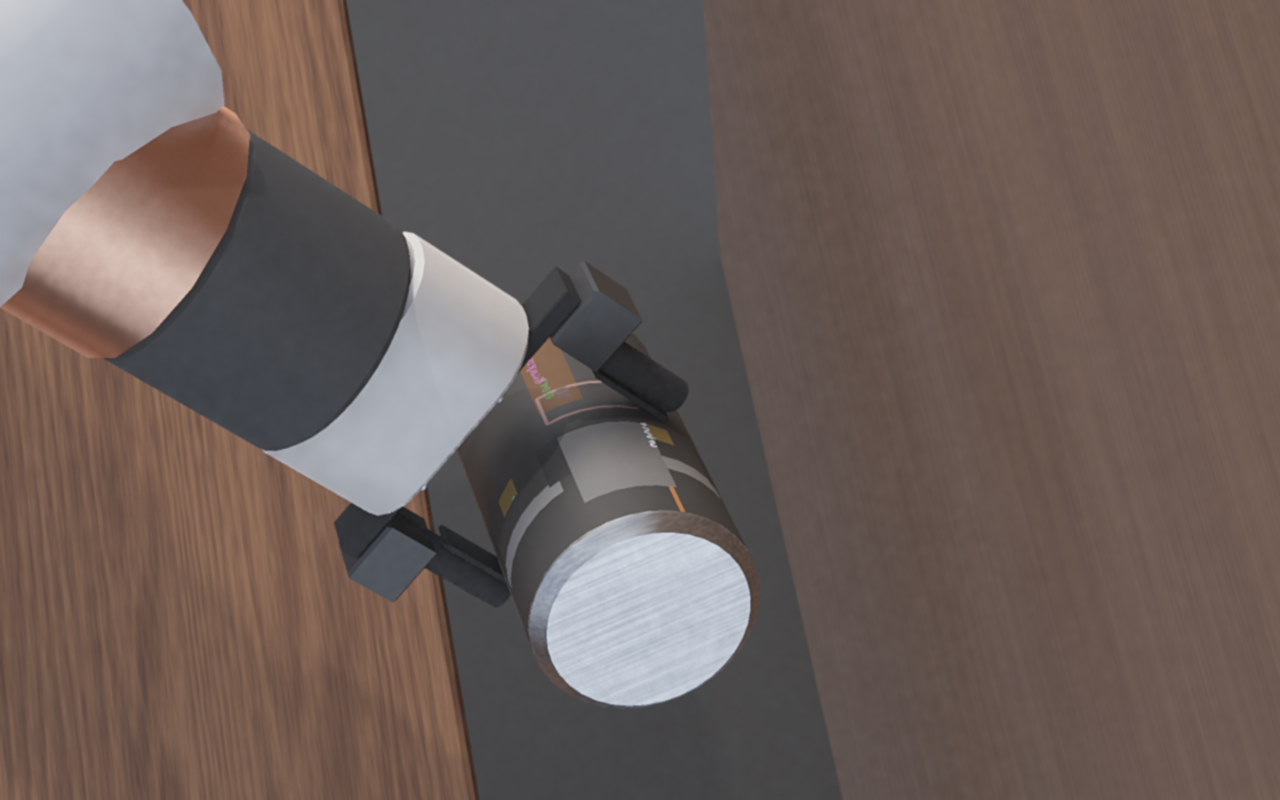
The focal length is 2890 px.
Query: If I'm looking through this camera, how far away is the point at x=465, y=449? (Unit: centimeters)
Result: Around 86.2cm.
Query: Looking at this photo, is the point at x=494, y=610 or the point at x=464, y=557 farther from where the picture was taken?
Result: I think the point at x=494, y=610.
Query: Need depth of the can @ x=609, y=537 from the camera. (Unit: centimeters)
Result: 77.9cm.
